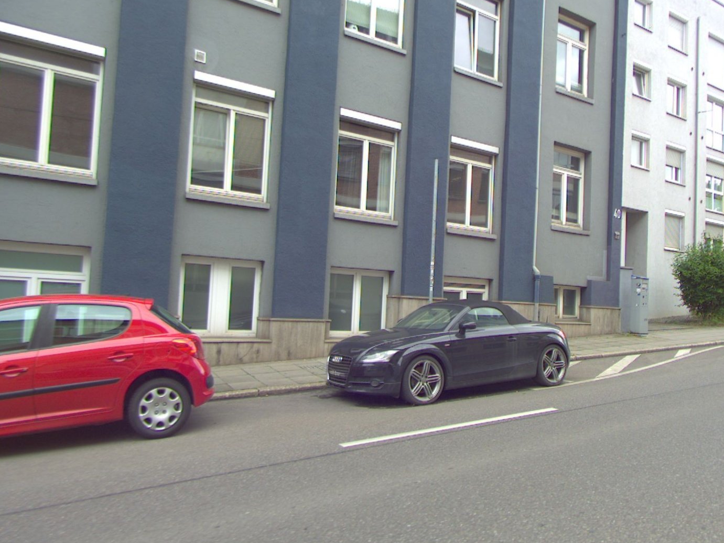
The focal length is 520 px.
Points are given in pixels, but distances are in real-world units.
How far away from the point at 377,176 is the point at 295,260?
121 inches

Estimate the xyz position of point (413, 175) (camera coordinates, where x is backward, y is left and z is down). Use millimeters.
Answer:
(-11758, -1182, -2111)

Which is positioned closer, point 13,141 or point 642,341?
point 642,341

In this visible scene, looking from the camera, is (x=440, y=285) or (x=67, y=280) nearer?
(x=67, y=280)

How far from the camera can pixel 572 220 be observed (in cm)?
1496

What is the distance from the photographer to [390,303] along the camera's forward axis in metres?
11.6

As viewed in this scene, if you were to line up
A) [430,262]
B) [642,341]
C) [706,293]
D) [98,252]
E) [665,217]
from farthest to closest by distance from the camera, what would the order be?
[665,217] → [706,293] → [642,341] → [430,262] → [98,252]

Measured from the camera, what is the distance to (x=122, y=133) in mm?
8934

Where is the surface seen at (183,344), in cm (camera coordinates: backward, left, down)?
(-571, 194, 76)

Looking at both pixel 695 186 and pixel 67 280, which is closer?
pixel 67 280

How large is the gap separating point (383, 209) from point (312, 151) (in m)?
2.31

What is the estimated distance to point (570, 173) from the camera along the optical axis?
588 inches

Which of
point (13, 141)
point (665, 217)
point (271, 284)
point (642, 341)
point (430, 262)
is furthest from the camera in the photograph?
point (665, 217)

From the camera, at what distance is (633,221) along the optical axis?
20.7 metres

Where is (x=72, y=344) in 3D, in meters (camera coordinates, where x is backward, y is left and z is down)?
(-5.15, 2.82, 0.69)

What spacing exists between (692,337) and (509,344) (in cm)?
912

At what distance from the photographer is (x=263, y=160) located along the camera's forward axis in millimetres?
10391

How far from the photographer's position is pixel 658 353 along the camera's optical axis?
11.3 m

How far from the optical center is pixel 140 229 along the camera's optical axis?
9.03m

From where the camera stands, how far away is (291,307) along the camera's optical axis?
10.3 meters

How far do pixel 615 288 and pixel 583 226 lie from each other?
2.14 meters

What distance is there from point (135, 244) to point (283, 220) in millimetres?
2689

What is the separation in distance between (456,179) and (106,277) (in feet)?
34.4
